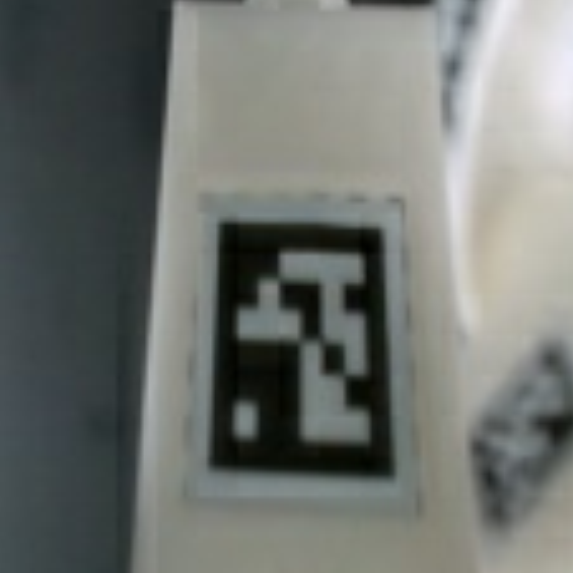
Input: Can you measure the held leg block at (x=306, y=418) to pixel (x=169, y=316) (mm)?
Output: 16mm
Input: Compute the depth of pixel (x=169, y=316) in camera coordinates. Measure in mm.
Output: 86mm
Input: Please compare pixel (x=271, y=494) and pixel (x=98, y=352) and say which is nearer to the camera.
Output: pixel (x=271, y=494)
